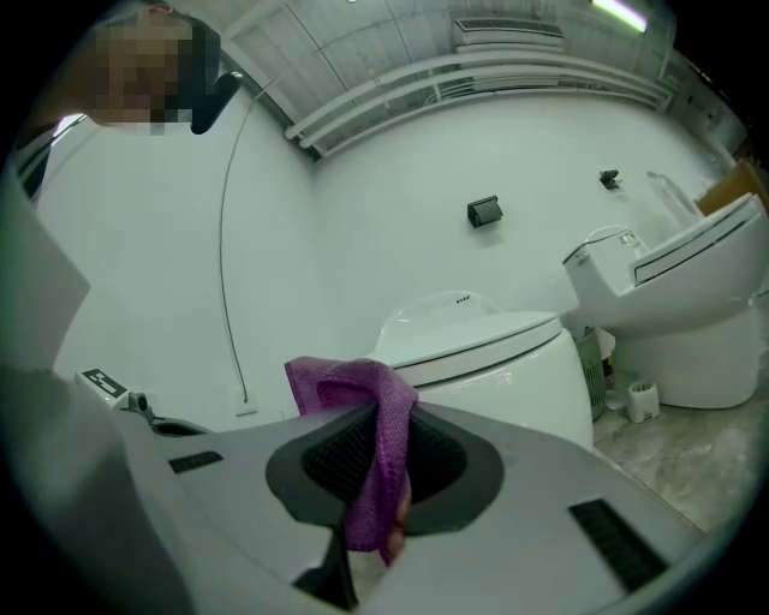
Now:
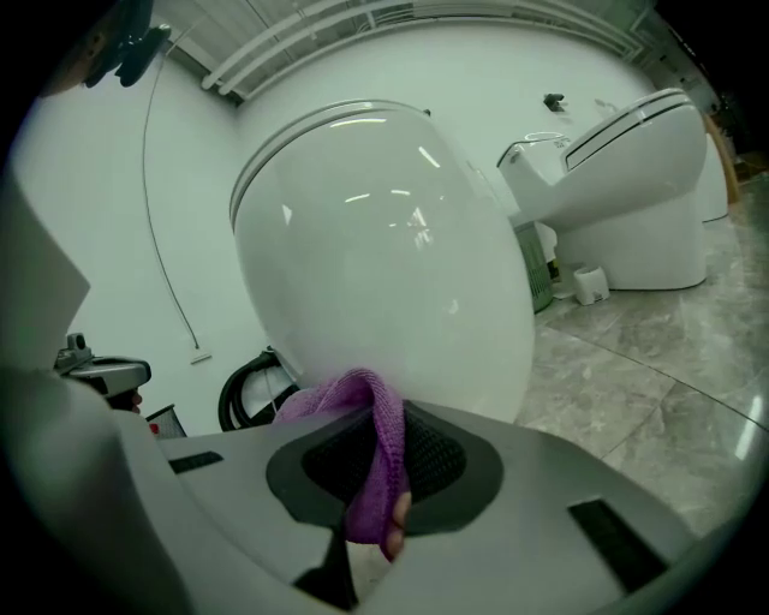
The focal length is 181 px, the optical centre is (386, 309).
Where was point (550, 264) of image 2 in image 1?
[605, 362]
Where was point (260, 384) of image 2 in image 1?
hidden
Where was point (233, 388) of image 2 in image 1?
hidden
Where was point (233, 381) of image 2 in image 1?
hidden
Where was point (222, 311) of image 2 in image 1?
[275, 367]
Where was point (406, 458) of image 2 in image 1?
on the gripper
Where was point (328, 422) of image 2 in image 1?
on the gripper
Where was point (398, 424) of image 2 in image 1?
on the gripper
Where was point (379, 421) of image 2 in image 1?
on the gripper
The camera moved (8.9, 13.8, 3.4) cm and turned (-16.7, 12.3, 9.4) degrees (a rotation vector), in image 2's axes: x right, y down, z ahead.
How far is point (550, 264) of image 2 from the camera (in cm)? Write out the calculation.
Match in image 1: (605, 362)
Lens distortion: too large to triangulate
Depth ≈ 76.7 cm
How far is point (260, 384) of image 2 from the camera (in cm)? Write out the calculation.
Match in image 1: hidden, so can't triangulate
Depth ≈ 59.3 cm
